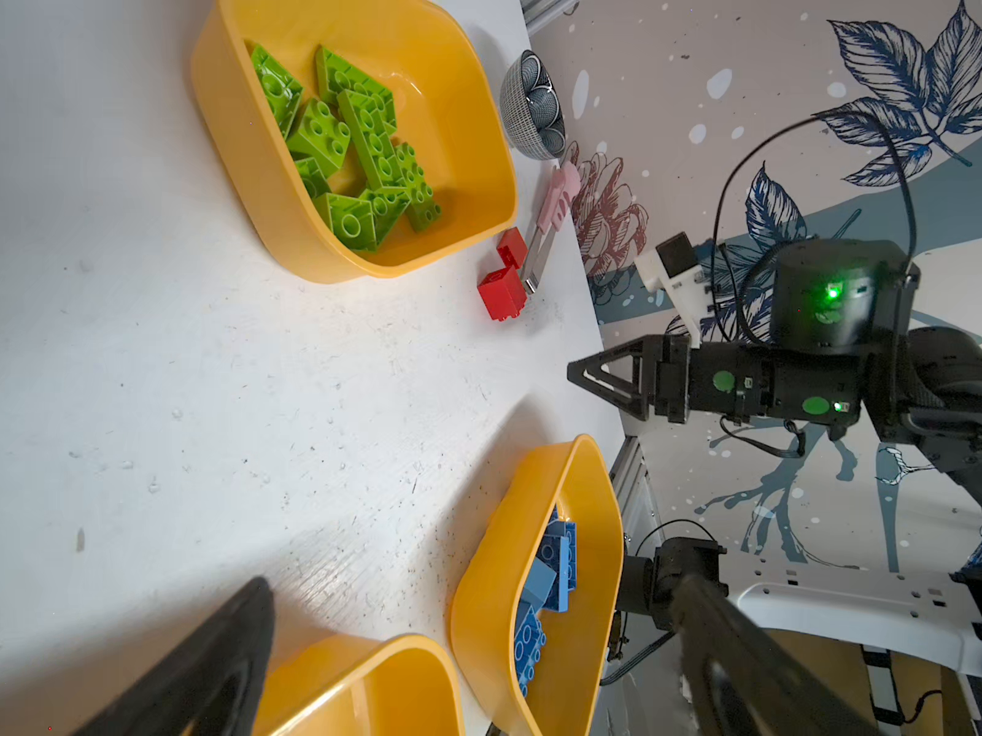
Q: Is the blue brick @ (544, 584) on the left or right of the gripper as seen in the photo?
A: right
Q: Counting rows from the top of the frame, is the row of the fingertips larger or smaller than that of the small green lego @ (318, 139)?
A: larger
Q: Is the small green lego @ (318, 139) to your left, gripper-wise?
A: yep
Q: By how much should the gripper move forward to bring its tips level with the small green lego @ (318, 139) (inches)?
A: 9.0 in
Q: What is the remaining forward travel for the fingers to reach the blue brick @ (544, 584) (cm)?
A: 18.7 cm
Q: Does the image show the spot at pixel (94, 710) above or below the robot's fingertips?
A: below
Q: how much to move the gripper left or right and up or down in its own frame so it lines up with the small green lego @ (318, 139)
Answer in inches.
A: left by 3.7 in; up by 3.4 in
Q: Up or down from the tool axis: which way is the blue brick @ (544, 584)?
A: down
